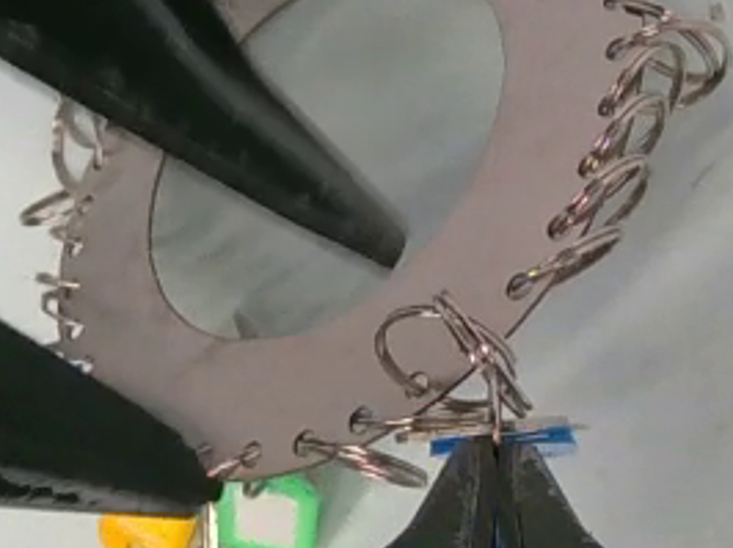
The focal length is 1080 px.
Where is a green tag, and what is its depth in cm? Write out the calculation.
Location: (268, 530)
Edge pixels: (219, 521), (318, 521)
Apparent size = 318 - 219 = 99 px
True size ≈ 2.3 cm
Distance = focal length * true size / apparent size = 1080 * 2.3 / 99 = 25.1 cm
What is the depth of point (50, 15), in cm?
10.1
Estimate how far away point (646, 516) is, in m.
0.250
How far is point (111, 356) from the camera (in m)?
0.205
